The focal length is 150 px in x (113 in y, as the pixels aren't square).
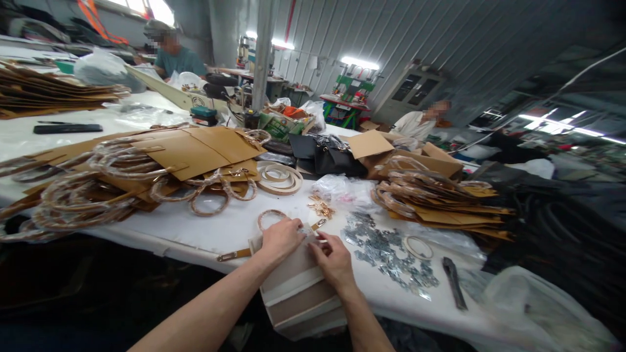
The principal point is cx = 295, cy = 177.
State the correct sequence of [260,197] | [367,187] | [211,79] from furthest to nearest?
[211,79] > [367,187] > [260,197]

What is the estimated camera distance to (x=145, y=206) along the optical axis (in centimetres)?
37.9

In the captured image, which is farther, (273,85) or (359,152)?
(273,85)

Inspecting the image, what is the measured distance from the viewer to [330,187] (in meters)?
0.590

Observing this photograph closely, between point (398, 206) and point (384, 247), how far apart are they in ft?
0.573

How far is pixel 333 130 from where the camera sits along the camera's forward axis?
1482mm

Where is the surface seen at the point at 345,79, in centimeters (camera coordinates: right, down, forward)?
(99.4, -257.0, 303.8)

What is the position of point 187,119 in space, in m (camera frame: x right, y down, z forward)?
(-0.632, -0.453, 0.901)

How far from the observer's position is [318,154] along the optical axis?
70.3 centimetres

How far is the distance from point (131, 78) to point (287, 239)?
5.523 feet

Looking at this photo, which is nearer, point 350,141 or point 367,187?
point 367,187

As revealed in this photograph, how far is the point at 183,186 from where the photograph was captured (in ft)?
1.448

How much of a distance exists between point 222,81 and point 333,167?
0.868 metres

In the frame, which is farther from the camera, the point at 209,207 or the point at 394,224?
the point at 394,224

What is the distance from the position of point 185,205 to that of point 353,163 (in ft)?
2.183

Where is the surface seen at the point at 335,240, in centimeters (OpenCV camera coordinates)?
(9.9, 20.8, 37.8)

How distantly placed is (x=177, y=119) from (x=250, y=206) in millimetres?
858

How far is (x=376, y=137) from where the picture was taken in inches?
28.48

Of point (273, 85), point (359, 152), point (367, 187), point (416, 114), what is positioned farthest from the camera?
point (273, 85)

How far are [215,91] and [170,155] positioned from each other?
731mm

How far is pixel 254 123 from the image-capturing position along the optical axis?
0.784 metres

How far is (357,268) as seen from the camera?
16.31 inches

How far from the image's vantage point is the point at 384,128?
3.209 m
